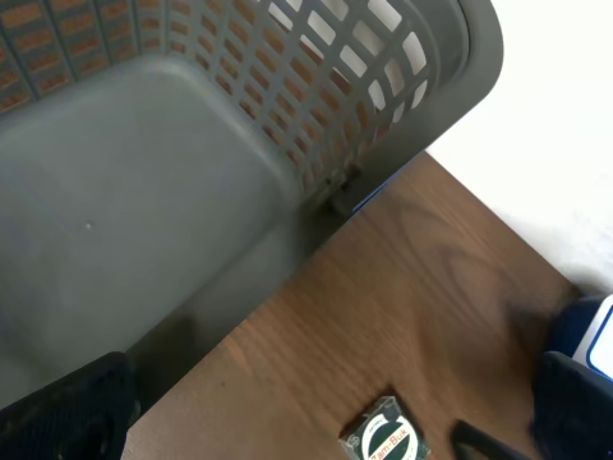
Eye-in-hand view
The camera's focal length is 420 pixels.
Query: The spot at pixel [595, 81] is how far from the camera? Use a full sentence.
Result: The z-distance from the camera to the spot at pixel [595, 81] is 14.2 inches.
Query: How far away from the viewer does the spot at pixel [234, 373] sit? Use a full sentence.
Result: The estimated depth of the spot at pixel [234, 373] from the camera is 15.4 inches.
Query: Check whether the spot at pixel [175, 220] lies at a greater depth than the spot at pixel [512, 120].
Result: Nope.
Query: Tell me the distance between the camera and the spot at pixel [284, 61]. Use a full sentence.
Result: The camera is separated from the spot at pixel [284, 61] by 13.5 inches.
Query: How far is the spot at pixel [63, 220] from where the picture was taken? Use a full sentence.
Result: The estimated depth of the spot at pixel [63, 220] from the camera is 13.7 inches.
